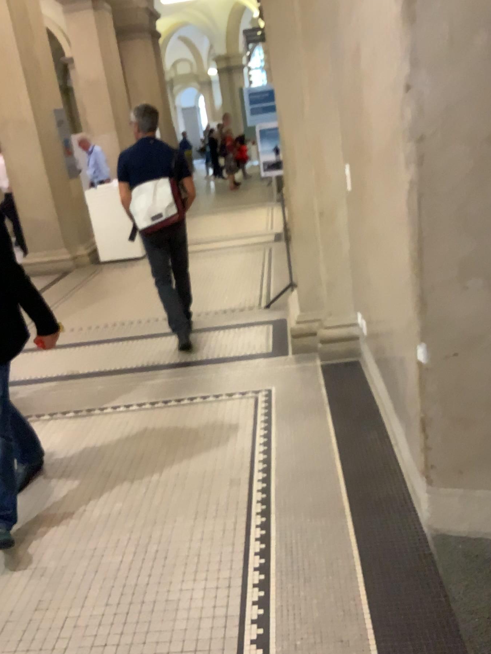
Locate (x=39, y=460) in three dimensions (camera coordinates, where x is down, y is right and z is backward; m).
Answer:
(0.62, -0.95, -2.72)

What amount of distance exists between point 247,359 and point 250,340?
35cm

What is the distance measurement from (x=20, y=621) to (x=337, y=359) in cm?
241

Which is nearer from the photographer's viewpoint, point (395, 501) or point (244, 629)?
point (244, 629)

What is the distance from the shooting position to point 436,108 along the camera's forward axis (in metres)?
1.69

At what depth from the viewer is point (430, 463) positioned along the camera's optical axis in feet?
6.89

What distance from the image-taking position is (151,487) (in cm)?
272

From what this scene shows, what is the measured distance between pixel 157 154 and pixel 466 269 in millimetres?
2884

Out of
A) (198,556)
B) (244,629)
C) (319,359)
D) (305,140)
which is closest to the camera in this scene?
(244,629)

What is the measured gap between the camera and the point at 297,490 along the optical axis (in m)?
2.55

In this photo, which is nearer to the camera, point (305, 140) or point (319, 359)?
point (305, 140)

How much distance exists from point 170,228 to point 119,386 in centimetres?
129

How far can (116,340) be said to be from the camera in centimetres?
478

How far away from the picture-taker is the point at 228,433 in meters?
3.11

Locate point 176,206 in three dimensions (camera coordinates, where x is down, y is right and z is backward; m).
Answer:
(-0.89, -0.51, -4.34)

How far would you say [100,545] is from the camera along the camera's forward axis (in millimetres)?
2377

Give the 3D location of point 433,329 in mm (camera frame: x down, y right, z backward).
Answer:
(8, 621, -1928)

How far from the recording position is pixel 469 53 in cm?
162

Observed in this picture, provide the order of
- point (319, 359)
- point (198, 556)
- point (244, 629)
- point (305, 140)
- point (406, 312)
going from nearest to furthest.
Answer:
point (244, 629)
point (406, 312)
point (198, 556)
point (305, 140)
point (319, 359)

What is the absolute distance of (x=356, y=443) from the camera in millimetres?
2819

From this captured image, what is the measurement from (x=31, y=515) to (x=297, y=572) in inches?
49.9

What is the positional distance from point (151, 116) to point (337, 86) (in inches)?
71.0

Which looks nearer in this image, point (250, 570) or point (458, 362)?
point (458, 362)
